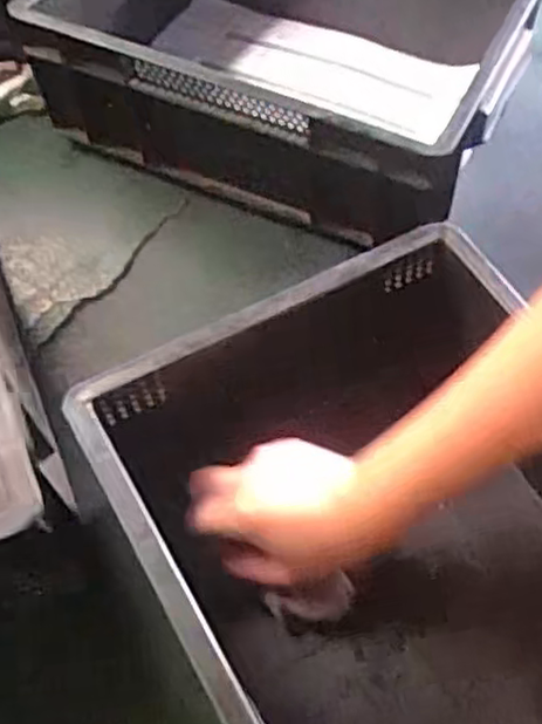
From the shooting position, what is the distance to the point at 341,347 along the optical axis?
0.498 m

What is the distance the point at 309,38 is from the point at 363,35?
4.9 centimetres

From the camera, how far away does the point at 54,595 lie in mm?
469

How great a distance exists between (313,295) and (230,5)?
0.410 meters

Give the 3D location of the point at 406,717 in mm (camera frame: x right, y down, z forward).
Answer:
(75, 196, 429)

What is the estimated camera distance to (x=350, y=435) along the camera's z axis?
53.0 centimetres

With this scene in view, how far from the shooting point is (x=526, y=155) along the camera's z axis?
67.0 cm

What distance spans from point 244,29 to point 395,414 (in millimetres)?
406

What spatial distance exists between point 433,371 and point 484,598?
148 mm

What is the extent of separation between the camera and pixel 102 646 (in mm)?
462

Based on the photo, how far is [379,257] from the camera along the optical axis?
46.4 centimetres

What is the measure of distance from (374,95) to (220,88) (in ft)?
0.630

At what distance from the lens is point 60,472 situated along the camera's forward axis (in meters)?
0.507

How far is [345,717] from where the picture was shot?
42.9cm

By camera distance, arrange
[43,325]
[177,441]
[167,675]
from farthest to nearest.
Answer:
[43,325] > [177,441] > [167,675]

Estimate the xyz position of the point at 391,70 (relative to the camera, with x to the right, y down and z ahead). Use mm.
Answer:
(109, -255, 721)

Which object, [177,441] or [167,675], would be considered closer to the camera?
[167,675]

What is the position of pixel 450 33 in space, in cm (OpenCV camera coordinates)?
(16.3, -29.2, 72.7)

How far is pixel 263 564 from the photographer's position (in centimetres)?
44.1

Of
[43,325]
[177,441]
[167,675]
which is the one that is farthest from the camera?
[43,325]

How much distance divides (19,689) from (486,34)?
0.632 meters
